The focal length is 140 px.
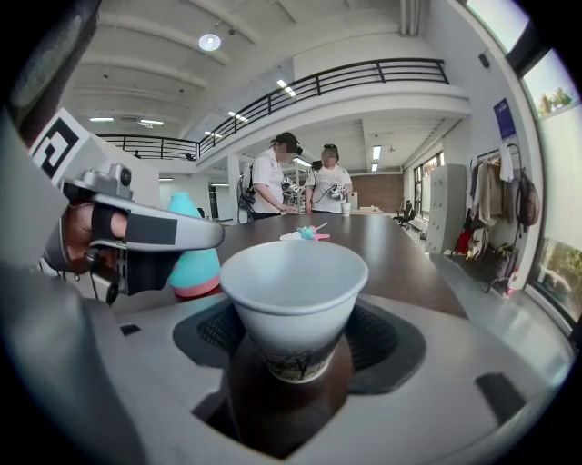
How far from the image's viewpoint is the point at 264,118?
2.54 metres

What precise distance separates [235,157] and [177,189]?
391.2cm

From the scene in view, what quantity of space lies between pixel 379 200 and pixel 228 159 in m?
5.87

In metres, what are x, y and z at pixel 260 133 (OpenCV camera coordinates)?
(-0.740, -2.164, 2.745)

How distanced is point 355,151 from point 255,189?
422.6cm

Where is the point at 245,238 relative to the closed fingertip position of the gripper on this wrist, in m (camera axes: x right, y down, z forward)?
(-0.155, -0.014, 0.354)

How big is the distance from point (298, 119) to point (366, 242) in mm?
2829

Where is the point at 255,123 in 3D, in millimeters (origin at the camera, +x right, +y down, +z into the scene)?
(-852, -2394, 2680)

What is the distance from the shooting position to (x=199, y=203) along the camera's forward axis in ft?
19.70

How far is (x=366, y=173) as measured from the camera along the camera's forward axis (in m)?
5.30

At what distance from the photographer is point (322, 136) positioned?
317.2 cm

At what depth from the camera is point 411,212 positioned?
376.1 cm

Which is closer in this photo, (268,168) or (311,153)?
(268,168)

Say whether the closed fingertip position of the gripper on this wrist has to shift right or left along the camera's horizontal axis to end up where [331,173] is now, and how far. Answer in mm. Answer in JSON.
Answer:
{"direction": "right", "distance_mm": 465}

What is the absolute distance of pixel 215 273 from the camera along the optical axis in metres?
0.18

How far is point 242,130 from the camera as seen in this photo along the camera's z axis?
115.55 inches

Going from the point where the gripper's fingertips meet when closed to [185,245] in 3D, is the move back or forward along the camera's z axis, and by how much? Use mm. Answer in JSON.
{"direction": "back", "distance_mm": 21}

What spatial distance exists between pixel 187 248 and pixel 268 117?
341.1 cm

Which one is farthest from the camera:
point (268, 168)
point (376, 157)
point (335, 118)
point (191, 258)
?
point (376, 157)

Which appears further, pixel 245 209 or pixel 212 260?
pixel 245 209

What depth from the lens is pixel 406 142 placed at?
276.6cm

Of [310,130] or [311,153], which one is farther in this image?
[311,153]

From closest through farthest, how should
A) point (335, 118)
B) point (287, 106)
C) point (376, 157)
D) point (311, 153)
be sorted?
point (335, 118), point (287, 106), point (376, 157), point (311, 153)

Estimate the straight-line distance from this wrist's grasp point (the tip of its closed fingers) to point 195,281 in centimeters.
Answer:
13.0

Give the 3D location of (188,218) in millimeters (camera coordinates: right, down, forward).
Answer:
(-77, -6, 87)

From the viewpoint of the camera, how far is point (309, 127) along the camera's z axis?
2311mm

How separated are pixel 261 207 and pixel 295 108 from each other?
2327mm
